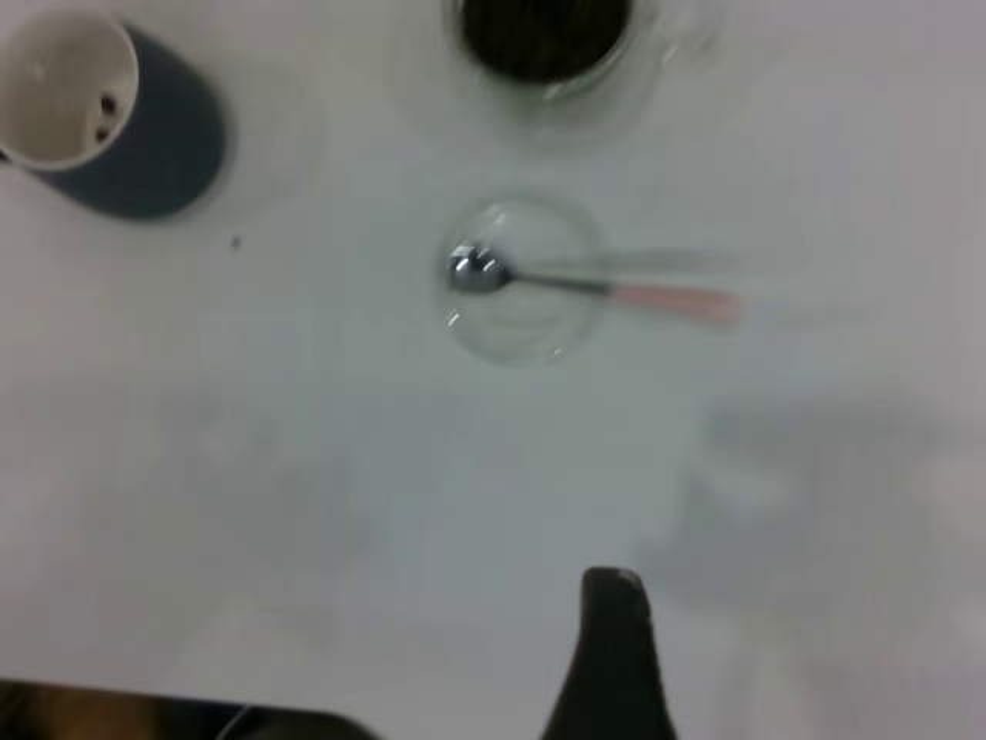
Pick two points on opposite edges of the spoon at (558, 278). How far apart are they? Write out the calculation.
True span ~ 14.7 cm
Edges: (449, 265), (738, 300)
Apparent span = sqrt((738 - 449)**2 + (300 - 265)**2) = 291 px
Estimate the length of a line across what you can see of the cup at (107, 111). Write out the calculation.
True span ~ 8.5 cm
Edges: (60, 192), (150, 39)
Apparent span = sqrt((150 - 60)**2 + (192 - 39)**2) = 178 px
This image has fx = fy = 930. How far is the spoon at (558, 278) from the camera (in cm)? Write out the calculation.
Distance = focal length * true span / apparent span = 930 * 14.7 / 291 = 47.0 cm
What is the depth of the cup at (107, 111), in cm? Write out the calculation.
Distance = focal length * true span / apparent span = 930 * 8.5 / 178 = 44.4 cm
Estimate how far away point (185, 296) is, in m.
0.51
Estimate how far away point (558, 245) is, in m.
0.48
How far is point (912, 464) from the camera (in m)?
0.44
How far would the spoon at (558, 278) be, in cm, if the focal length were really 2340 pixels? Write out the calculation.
Distance = focal length * true span / apparent span = 2340 * 14.7 / 291 = 118.2 cm
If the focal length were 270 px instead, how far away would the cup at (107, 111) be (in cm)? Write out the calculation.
Distance = focal length * true span / apparent span = 270 * 8.5 / 178 = 12.9 cm
